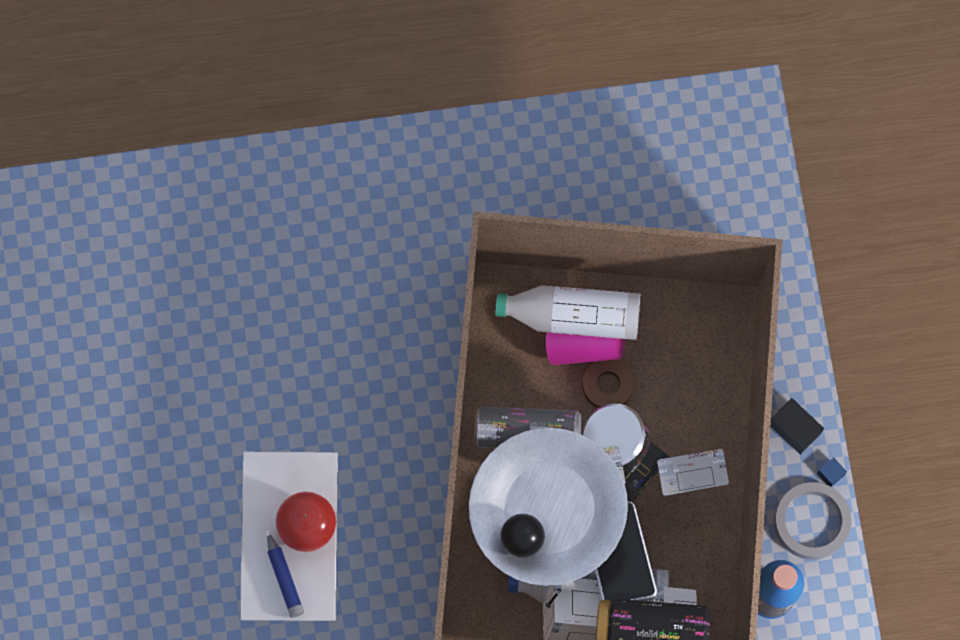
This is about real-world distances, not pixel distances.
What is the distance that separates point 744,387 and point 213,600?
0.763 metres

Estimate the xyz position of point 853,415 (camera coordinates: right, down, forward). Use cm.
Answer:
(58.0, 14.8, 498.7)

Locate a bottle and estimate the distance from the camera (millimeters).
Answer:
[779, 588], 4096 millimeters

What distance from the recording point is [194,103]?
5.084 meters

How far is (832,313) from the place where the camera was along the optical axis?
502.6 centimetres

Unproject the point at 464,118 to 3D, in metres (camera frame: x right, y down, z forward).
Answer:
(-0.021, -0.276, 4.393)

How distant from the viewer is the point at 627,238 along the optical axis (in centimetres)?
416.4

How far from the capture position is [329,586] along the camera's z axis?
4.020 metres

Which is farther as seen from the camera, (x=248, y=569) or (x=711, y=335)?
(x=711, y=335)

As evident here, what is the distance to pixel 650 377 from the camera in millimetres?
4309

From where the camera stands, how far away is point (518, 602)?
13.882ft

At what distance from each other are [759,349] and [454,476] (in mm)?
468

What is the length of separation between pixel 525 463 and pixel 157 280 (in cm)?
58.7

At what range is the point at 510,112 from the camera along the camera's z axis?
14.425ft

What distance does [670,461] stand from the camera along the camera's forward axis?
4.157 metres

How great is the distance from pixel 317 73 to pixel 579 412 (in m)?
1.033
